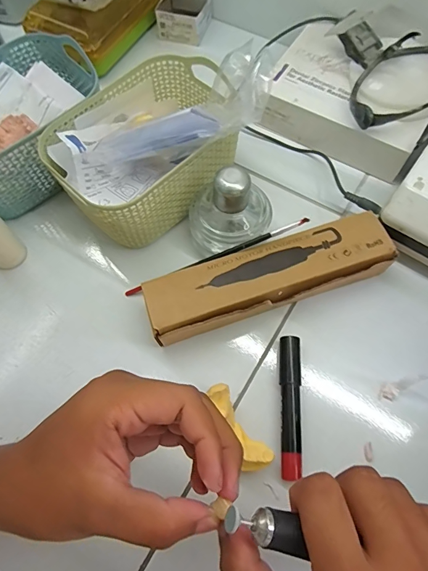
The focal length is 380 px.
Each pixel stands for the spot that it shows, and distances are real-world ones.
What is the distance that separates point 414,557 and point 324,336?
0.619 feet

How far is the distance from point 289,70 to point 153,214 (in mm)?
221

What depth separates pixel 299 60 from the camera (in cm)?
40.2

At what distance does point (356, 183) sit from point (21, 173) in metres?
0.33

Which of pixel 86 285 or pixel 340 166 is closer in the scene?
pixel 86 285

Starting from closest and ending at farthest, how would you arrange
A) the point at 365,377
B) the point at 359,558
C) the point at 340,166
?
the point at 359,558
the point at 365,377
the point at 340,166

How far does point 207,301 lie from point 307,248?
0.320 feet

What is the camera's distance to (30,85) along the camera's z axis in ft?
1.25

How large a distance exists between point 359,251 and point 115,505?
0.26m

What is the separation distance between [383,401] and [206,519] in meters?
0.19

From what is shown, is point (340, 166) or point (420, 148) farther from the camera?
point (340, 166)

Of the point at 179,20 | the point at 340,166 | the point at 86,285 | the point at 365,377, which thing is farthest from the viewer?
the point at 179,20

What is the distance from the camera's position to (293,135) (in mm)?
409

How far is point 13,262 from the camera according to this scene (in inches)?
14.27

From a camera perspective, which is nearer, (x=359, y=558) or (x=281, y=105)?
(x=359, y=558)

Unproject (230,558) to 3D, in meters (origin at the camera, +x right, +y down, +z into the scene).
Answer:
(0.008, 0.132, 0.183)

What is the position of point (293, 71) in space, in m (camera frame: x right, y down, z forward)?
(0.083, -0.224, 0.398)

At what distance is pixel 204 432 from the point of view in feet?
0.60

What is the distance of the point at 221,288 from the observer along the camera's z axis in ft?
1.02

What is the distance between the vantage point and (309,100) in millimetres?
382

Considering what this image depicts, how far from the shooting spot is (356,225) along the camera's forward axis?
331 millimetres

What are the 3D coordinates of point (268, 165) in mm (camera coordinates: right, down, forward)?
(60, -132, 420)

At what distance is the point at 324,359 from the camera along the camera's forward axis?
33.0 cm
